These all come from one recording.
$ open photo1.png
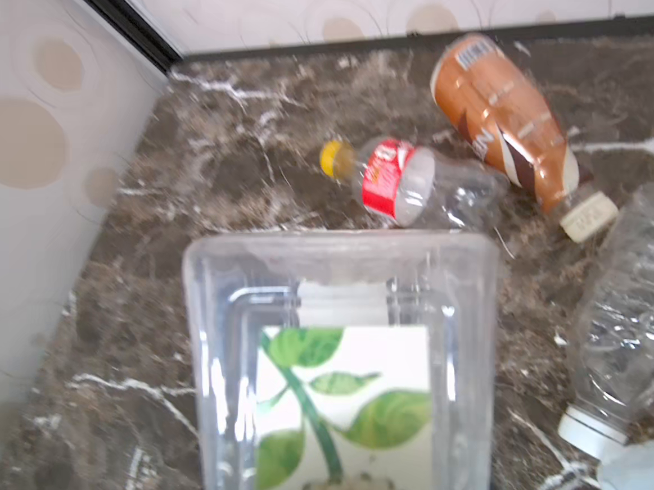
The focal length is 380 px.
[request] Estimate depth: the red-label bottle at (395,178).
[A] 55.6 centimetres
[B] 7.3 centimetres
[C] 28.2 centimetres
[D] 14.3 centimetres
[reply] C
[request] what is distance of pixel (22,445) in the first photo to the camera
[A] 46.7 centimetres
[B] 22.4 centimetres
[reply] A
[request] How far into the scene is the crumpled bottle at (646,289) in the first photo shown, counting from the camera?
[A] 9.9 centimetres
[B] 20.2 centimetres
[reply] B
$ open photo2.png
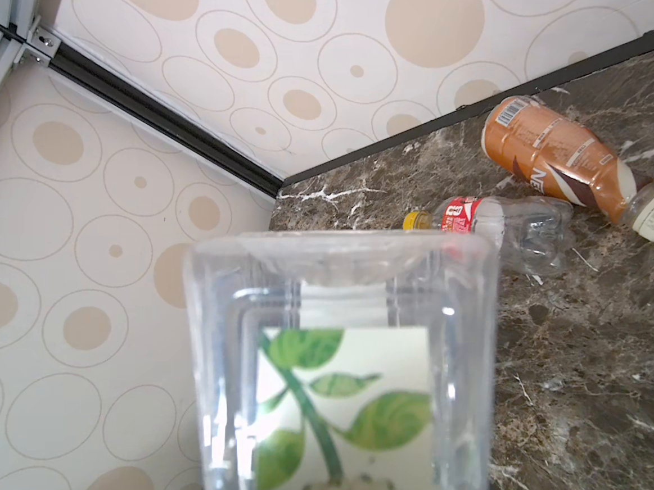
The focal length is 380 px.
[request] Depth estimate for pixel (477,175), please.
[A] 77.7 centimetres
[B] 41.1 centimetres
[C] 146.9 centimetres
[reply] B
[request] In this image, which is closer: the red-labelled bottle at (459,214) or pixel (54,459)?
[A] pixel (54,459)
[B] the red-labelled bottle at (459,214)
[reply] B
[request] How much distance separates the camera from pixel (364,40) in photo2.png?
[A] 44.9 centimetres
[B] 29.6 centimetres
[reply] A
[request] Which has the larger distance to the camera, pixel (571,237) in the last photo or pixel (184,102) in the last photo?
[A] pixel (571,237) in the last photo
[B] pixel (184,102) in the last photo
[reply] B
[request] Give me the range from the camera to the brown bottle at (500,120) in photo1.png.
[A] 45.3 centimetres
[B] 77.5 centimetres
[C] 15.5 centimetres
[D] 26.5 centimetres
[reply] D
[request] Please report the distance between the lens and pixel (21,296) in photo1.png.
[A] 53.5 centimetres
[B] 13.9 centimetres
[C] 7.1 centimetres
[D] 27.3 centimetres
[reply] A
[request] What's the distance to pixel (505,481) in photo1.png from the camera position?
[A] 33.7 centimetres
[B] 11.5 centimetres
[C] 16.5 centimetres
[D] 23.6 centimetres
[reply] D
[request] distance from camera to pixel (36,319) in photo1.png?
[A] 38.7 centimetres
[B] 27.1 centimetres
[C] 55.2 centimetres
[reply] C
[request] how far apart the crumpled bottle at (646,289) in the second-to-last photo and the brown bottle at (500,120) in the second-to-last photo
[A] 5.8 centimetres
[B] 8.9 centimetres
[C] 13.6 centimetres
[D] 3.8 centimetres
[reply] C
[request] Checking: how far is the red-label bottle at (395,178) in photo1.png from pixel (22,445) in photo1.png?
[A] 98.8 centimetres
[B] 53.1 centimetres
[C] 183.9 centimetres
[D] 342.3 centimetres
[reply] B
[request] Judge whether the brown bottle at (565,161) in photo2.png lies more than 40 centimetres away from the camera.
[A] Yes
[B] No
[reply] B
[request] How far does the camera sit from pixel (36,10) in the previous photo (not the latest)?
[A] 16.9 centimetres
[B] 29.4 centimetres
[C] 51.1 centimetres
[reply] C
